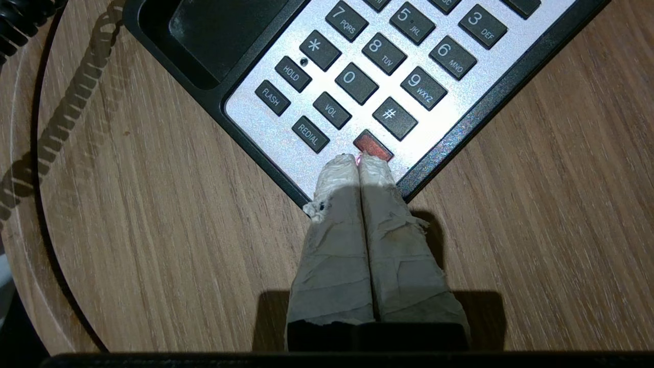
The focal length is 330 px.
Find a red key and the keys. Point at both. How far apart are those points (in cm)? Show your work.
Red key: pixel (374, 145), depth: about 12.5 cm
Keys: pixel (375, 58), depth: about 12.5 cm
Offset across the image: about 3.3 cm
Depth offset = 12.5 - 12.5 = 0.0 cm
Total distance = sqrt(offset across the image^2 + depth offset^2) = sqrt(3.3^2 + 0.0^2) = 3.3 cm
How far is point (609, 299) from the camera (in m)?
0.146
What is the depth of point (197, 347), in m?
0.162
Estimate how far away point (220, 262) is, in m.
0.166
